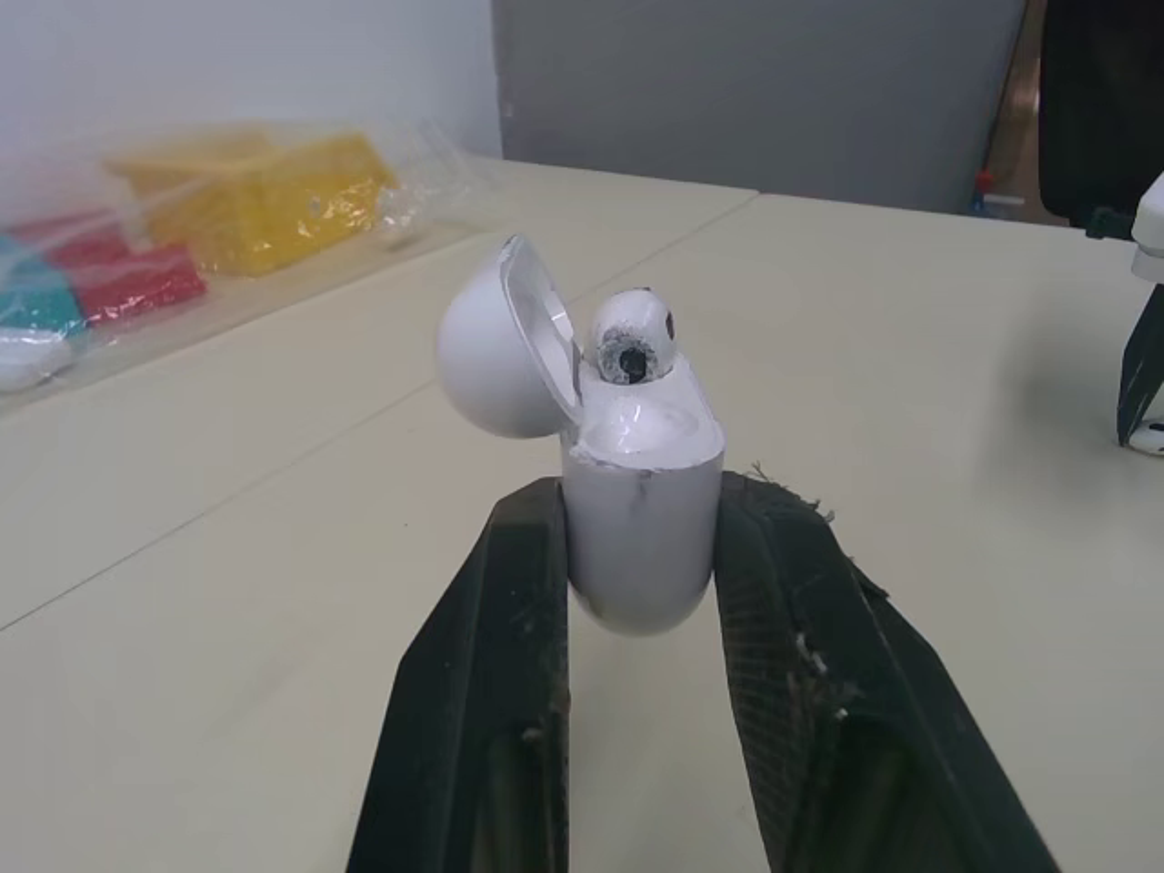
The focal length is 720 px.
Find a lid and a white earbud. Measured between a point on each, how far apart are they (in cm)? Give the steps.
Lid: at (506, 353), depth: about 7.8 cm
White earbud: at (632, 335), depth: about 8.4 cm
Offset across the image: about 1.4 cm
Depth offset = 8.4 - 7.8 = 0.6 cm
Straight-line distance = sqrt(offset across the image^2 + depth offset^2) = sqrt(1.4^2 + 0.6^2) = 1.5 cm
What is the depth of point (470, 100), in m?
0.836
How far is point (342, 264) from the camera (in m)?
0.505
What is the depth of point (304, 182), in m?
0.488
